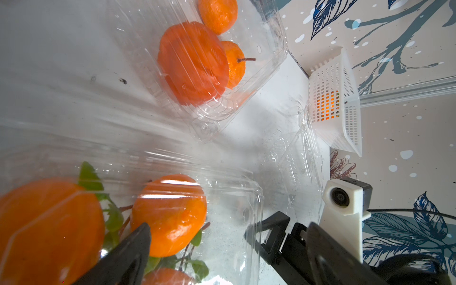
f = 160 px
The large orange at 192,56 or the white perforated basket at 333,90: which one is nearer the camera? The large orange is closer.
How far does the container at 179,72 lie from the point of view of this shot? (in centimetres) The camera is 15 cm from the container at 179,72.
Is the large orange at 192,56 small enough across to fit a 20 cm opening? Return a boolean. True
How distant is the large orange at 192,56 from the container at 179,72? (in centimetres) It comes to 2 cm.
